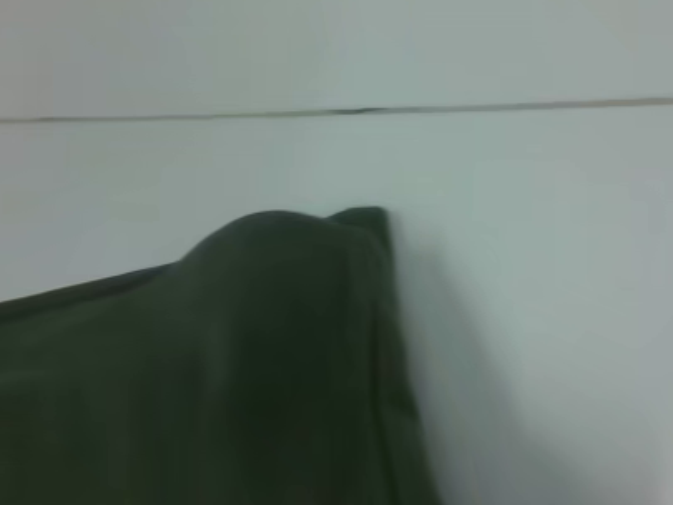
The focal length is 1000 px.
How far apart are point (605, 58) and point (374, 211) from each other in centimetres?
8.7

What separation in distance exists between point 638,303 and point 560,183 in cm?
4.4

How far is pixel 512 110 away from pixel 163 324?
0.124 metres

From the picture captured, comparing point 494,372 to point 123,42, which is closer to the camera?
point 494,372

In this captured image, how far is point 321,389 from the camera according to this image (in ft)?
0.877

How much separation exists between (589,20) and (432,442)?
0.150 m

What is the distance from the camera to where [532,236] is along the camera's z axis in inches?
11.23

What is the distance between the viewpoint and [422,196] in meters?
0.301

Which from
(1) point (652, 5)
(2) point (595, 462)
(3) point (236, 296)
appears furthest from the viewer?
(1) point (652, 5)

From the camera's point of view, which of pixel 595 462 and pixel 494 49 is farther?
pixel 494 49

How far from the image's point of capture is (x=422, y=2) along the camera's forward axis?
345mm

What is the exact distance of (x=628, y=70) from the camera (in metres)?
0.310

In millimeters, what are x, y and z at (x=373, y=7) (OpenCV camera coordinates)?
(13, -85, 349)

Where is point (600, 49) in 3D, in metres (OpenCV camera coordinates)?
(0.083, -0.064, 0.317)

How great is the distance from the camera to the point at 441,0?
34.3cm

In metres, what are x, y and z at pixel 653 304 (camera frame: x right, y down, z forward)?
(0.083, 0.014, 0.266)

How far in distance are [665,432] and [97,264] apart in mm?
173

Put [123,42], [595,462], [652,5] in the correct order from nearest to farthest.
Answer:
[595,462] → [652,5] → [123,42]

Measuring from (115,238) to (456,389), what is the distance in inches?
4.78

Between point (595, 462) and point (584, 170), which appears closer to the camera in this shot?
point (595, 462)

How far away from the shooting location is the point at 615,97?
306mm

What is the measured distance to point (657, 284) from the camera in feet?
0.883

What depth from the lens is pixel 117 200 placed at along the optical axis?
32.7cm
